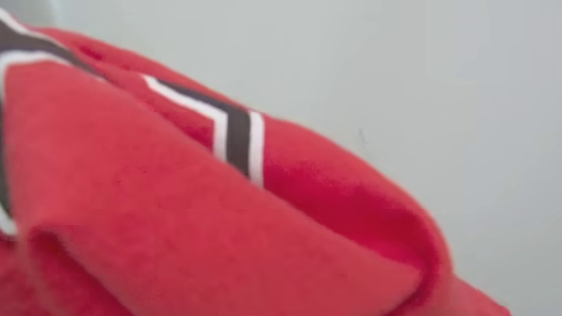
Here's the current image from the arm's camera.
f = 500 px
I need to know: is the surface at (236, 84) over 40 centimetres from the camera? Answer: Yes
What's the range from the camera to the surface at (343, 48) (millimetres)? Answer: 603 millimetres
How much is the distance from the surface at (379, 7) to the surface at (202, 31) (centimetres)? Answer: 27.0 centimetres
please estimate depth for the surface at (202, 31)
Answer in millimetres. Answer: 722 millimetres
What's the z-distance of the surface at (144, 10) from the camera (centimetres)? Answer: 78.1 centimetres
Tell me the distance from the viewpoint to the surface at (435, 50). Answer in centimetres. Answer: 54.4 centimetres
